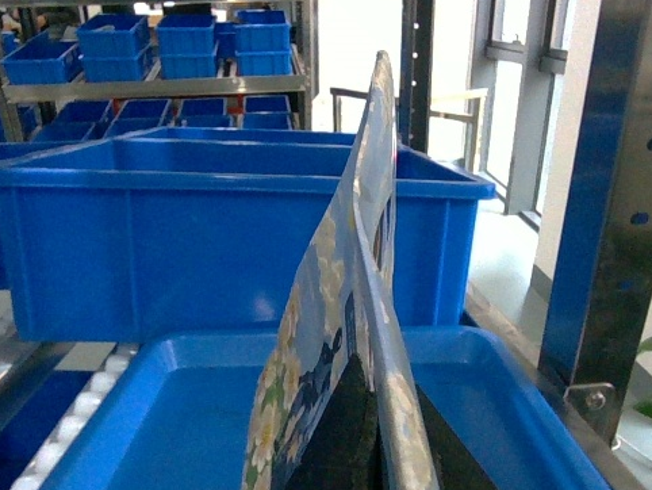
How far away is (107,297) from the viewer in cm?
48.3

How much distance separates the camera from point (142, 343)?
498mm

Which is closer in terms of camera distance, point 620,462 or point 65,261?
point 620,462

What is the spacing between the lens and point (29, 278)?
0.477 m

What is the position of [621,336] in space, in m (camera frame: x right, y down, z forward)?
(0.209, 0.065, 0.379)

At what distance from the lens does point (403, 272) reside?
19.32 inches

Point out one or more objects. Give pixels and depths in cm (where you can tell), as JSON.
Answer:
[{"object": "flower gift bag", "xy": [334, 317], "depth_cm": 13.1}, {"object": "shallow blue tray", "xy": [207, 452]}]

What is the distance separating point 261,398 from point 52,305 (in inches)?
14.66

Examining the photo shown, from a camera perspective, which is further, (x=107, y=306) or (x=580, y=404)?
(x=107, y=306)

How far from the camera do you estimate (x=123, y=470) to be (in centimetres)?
35.8

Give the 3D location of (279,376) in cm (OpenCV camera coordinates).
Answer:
(-1.5, 4.2, 17.3)

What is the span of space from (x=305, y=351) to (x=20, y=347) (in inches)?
18.71

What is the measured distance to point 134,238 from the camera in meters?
0.468

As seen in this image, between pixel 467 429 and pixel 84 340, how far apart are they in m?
0.346

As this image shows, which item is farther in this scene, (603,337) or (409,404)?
(603,337)

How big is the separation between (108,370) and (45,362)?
0.067m

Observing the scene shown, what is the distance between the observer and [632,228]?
1.128 feet

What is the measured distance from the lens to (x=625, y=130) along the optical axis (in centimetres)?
31.6
